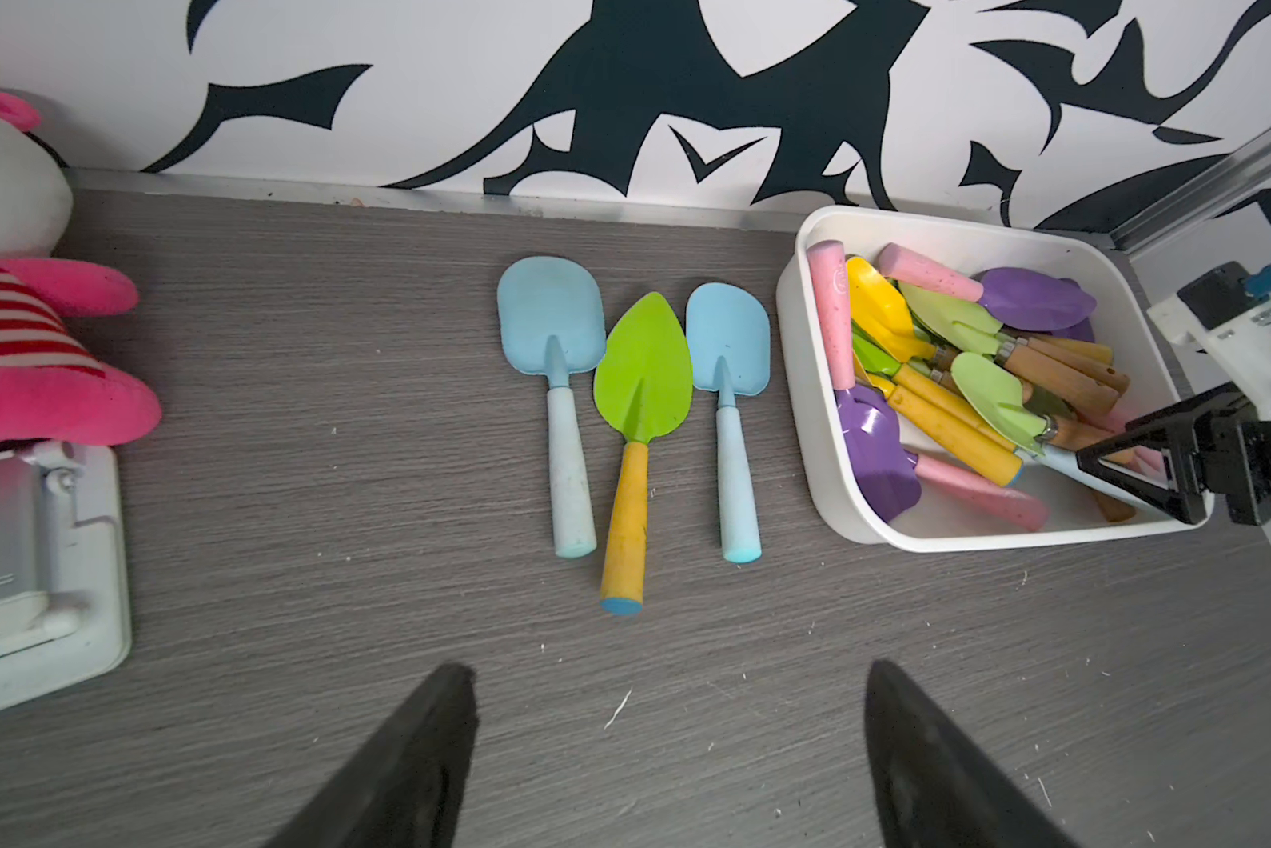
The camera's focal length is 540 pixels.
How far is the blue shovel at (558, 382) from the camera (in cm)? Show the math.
Real size ≈ 20.2 cm
Endpoints: (544, 257), (578, 556)
Apparent size = √((578 - 544)² + (556 - 257)²) = 301 px
Depth = focal length · real size / apparent size = 540 · 20.2 / 301 = 36.2 cm
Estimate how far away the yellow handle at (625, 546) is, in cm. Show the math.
Real size ≈ 10.3 cm
Endpoints: (620, 614), (633, 442)
Apparent size = √((633 - 620)² + (614 - 442)²) = 172 px
Depth = focal length · real size / apparent size = 540 · 10.3 / 172 = 32.3 cm
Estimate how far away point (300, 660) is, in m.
0.28
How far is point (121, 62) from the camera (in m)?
0.31
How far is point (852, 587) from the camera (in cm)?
39.1
